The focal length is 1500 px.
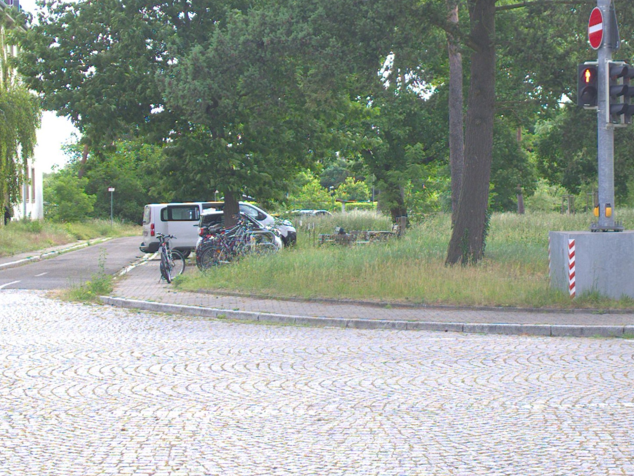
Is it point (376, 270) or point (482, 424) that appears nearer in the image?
point (482, 424)

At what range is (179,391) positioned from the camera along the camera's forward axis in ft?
41.7

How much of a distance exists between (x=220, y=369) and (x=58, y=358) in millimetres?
2291

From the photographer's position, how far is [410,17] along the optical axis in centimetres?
2649

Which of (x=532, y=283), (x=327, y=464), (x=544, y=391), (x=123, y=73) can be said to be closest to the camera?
(x=327, y=464)

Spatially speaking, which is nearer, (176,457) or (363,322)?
(176,457)

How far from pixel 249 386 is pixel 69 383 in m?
1.65

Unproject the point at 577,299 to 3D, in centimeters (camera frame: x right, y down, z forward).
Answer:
(363, 85, 2094)

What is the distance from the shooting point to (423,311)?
2183 cm

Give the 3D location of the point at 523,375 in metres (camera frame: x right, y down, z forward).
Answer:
(1.85, 1.22, 13.51)

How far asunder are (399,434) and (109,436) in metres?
1.99

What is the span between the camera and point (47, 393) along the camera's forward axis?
12625 millimetres

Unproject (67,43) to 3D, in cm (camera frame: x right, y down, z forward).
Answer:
(-677, -524, 4069)

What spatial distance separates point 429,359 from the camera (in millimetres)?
14859

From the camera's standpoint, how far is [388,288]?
23.8 metres

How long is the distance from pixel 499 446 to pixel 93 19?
36.1 metres

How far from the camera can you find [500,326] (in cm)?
1935

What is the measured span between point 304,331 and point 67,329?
316 cm

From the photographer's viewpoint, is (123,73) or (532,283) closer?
(532,283)

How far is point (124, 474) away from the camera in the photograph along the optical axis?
8.84 m

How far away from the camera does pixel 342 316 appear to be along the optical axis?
69.5ft

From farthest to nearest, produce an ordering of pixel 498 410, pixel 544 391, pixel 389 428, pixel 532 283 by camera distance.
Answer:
pixel 532 283, pixel 544 391, pixel 498 410, pixel 389 428

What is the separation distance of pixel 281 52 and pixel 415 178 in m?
38.2
